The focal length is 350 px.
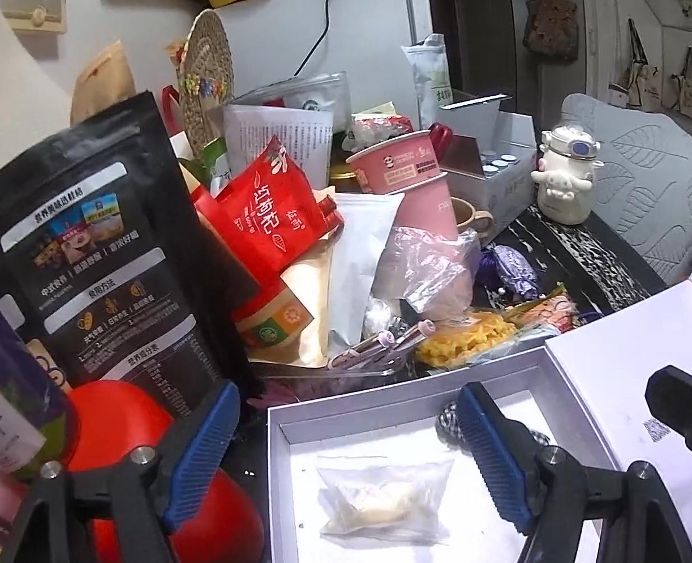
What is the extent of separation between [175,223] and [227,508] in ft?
0.556

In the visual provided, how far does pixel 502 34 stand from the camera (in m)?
2.219

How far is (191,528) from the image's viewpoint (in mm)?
130

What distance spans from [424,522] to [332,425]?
0.103 metres

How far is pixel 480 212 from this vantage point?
408mm

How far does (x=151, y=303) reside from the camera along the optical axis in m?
0.181

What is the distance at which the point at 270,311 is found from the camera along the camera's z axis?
9.03 inches

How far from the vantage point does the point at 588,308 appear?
13.27 inches

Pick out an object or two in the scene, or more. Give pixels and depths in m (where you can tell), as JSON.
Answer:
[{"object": "black pouch", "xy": [98, 271], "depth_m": 0.157}, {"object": "clear zip bag", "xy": [383, 503]}, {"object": "white open box", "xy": [375, 401], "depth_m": 0.241}, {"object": "scrunchie", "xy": [446, 423], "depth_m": 0.246}, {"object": "red pouch", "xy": [267, 220], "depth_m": 0.330}]

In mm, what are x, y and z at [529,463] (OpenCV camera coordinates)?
(45, 44, 68)

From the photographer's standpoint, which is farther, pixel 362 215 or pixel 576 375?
pixel 362 215

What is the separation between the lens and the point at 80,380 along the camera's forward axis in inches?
6.11

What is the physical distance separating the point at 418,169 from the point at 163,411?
10.49 inches

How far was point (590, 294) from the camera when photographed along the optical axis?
13.92 inches

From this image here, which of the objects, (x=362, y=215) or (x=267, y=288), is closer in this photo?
(x=267, y=288)

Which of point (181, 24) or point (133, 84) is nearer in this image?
point (133, 84)

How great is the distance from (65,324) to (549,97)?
253.4 centimetres

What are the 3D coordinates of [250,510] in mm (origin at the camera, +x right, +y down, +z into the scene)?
(-65, 156, 193)
